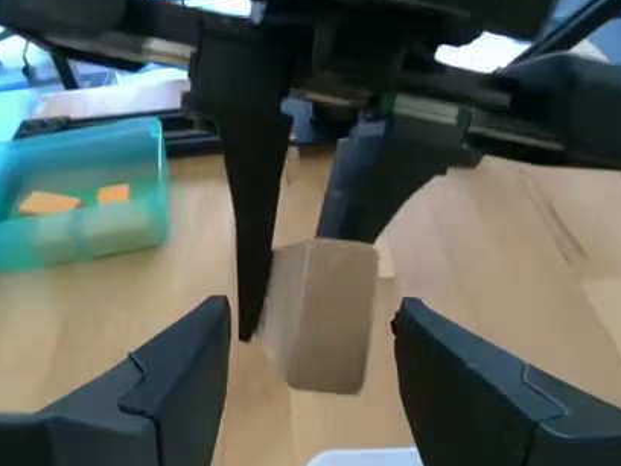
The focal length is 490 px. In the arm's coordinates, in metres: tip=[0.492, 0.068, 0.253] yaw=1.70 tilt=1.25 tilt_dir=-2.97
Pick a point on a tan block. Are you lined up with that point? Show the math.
Tan block: at (315, 323)
Going straight down, the gripper lands at: (313, 321)
Error right in the picture ~ 0.001 m
Error up in the picture ~ -0.003 m
Picture right, in the arm's axes = (cos(yaw), sin(yaw)) = (cos(1.70), sin(1.70)) = (-0.129, 0.992)
Picture up, in the arm's axes = (-sin(yaw), cos(yaw)) = (-0.992, -0.129)
Move = error right * picture right + error up * picture up = 0.001 * (-0.129, 0.992) + (-0.003) * (-0.992, -0.129) = (0.003, 0.001) m
Target = tip + move = (0.492, 0.068) + (0.003, 0.001) = (0.495, 0.069) m
Distance to move = sqrt(0.003**2 + 0.001**2) = 0.003 m
Lined up (within 0.02 m)? 0.003 < 0.02, so yes
